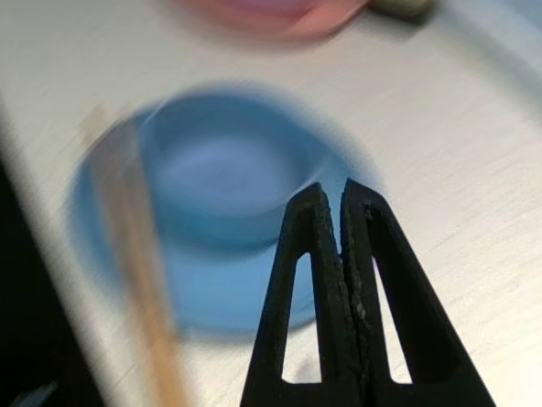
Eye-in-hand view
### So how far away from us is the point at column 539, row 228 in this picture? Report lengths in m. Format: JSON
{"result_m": 0.401}

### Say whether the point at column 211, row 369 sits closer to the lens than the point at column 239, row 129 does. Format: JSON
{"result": true}

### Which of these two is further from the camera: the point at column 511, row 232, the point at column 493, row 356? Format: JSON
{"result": "point at column 511, row 232"}

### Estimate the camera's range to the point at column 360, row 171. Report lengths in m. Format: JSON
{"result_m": 0.392}

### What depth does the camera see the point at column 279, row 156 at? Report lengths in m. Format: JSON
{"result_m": 0.394}

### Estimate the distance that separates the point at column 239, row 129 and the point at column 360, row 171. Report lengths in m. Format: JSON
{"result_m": 0.085}

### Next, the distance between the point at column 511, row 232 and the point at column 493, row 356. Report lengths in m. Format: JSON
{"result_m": 0.098}

